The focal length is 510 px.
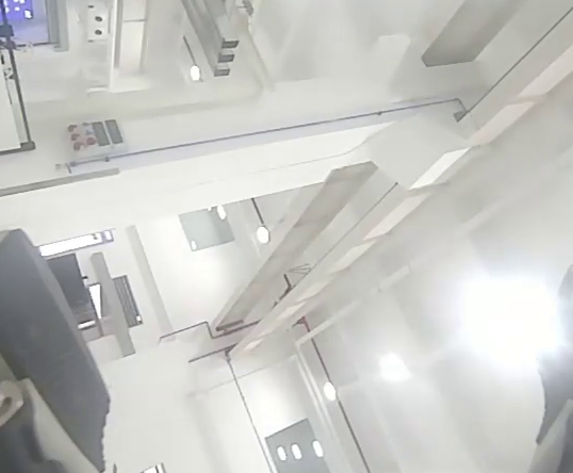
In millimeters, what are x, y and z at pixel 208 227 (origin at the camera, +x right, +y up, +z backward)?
(-1494, 172, -9930)

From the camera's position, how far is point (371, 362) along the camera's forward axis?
907.4 centimetres

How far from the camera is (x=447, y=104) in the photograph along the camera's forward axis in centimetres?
693.6

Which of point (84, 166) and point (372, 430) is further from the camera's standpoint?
point (372, 430)

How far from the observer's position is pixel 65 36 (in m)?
6.505

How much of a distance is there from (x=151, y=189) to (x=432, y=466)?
615.4 cm

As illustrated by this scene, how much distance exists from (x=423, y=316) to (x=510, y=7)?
457.1cm

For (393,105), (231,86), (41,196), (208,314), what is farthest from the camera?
(208,314)

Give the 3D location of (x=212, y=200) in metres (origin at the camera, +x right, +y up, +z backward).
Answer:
(-0.899, 0.435, -6.327)

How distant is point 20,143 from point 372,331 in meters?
6.350

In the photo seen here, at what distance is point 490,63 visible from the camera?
22.352ft

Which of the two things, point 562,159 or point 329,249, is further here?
point 329,249

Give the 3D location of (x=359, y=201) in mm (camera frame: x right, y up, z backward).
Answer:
(1179, 555, -8187)

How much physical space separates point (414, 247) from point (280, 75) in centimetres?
346.6

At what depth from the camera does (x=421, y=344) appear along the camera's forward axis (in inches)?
317.38

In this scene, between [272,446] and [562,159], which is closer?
[562,159]

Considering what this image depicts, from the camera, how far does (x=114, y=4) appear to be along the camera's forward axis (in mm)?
6420

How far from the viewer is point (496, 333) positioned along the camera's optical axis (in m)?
6.946

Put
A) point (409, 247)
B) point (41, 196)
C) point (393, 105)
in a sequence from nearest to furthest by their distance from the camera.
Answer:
point (41, 196) < point (393, 105) < point (409, 247)

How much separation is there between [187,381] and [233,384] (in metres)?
0.830

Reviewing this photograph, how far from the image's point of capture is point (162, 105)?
531.2cm

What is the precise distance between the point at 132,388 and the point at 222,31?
5949 mm

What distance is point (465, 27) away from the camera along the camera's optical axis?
21.420ft
